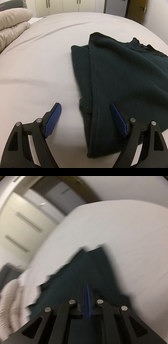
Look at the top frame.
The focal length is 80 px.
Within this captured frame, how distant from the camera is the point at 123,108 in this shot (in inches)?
4.24

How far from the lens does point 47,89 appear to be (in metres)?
0.131

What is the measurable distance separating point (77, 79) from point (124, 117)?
0.317 ft

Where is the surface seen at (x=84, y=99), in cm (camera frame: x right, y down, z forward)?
(0.1, 2.3, 11.8)

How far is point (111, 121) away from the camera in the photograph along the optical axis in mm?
96

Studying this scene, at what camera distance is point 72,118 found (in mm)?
108

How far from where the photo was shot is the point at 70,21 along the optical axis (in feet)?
1.383

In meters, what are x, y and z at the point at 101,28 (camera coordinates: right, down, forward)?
(0.085, -0.268, 0.315)

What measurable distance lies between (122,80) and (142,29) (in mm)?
780

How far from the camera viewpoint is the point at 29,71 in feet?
0.515

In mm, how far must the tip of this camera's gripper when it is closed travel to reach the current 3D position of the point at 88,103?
18

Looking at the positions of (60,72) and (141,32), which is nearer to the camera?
(60,72)

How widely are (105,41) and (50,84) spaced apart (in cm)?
15.9

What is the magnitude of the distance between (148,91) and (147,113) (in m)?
0.041

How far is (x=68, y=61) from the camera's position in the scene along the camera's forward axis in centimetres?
17.1

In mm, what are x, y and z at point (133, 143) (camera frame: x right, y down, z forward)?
(38, 46, 40)

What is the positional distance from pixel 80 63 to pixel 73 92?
62 millimetres

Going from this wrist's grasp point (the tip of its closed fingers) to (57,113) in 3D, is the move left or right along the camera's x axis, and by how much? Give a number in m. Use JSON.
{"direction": "left", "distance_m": 0.039}

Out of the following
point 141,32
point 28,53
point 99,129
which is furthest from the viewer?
point 141,32

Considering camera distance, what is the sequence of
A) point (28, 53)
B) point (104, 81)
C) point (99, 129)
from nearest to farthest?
point (99, 129)
point (104, 81)
point (28, 53)

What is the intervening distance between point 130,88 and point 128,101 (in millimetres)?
24

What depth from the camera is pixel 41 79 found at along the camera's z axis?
14.3 cm

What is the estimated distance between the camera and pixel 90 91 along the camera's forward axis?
12.4cm

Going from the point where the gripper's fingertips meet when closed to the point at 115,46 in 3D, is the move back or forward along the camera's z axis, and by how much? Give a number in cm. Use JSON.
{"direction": "forward", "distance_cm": 3.4}

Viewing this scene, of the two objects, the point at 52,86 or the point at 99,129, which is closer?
the point at 99,129

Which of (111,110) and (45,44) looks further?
(45,44)

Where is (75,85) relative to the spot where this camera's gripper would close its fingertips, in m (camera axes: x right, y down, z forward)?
(-0.019, -0.031, 0.007)
